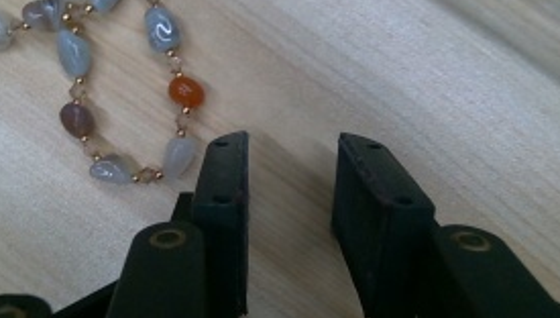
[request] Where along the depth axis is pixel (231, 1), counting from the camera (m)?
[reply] roughly 0.112 m
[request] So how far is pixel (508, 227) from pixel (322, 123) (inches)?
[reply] roughly 2.1 in
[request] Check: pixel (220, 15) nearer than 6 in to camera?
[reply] yes
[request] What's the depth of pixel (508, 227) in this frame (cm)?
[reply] roughly 11.5 cm
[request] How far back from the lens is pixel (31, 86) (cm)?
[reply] roughly 10.9 cm
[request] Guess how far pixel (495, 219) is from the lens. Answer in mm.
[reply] roughly 115 mm
